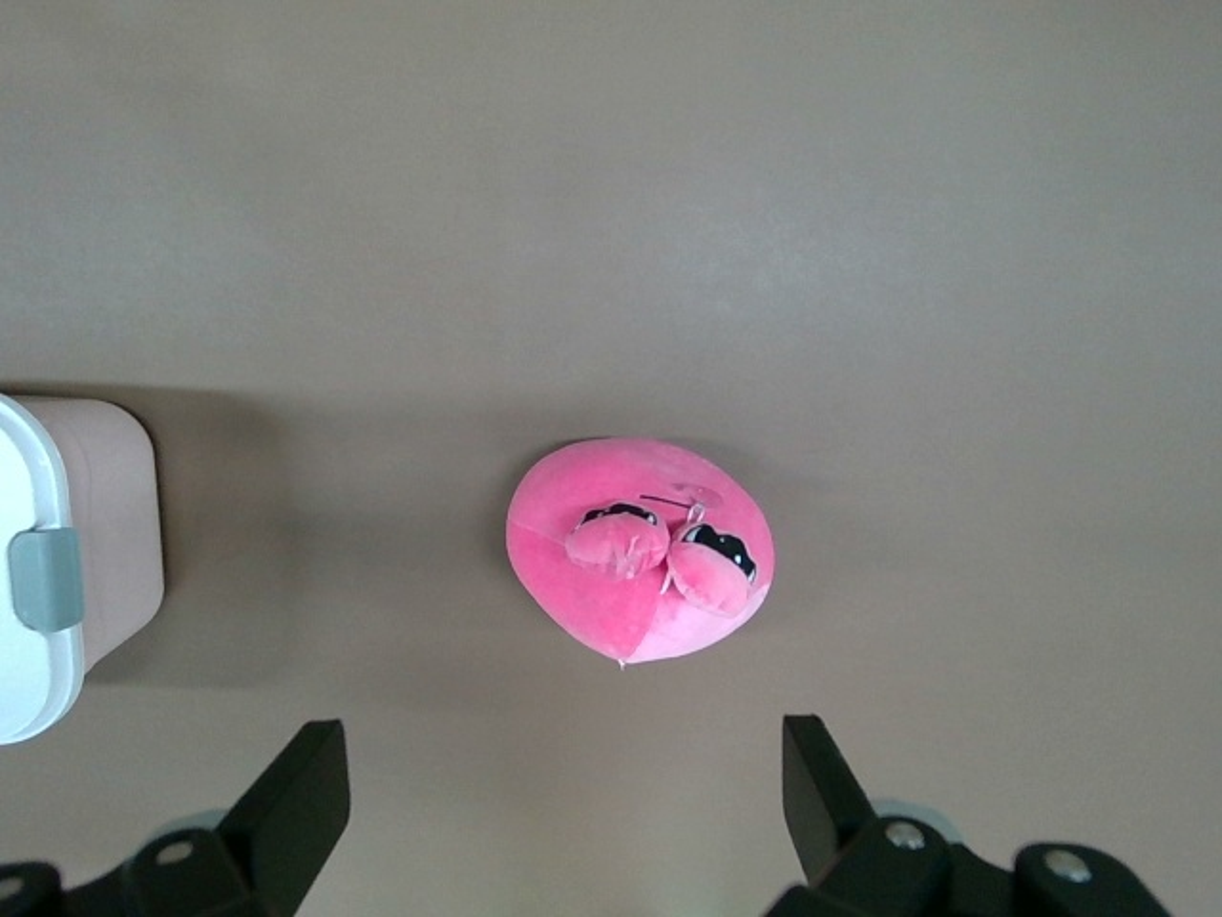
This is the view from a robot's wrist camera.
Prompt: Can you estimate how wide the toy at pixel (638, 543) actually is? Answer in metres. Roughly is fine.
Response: 0.17m

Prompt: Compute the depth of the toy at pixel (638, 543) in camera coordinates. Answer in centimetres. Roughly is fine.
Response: 41cm

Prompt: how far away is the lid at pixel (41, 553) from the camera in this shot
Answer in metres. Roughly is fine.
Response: 0.45m

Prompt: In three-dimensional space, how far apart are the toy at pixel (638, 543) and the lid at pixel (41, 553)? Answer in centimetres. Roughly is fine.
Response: 37cm

